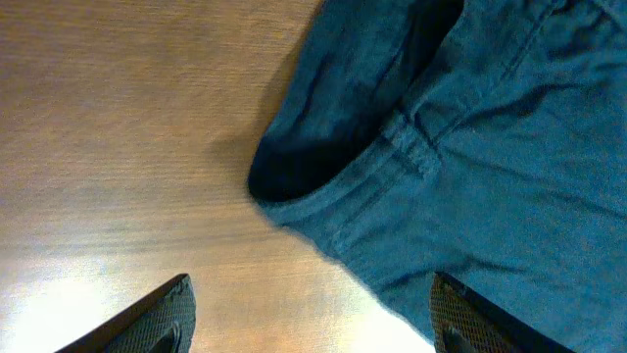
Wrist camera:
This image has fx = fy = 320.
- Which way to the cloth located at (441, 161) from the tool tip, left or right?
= right
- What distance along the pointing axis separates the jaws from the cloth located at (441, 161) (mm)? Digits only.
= 83
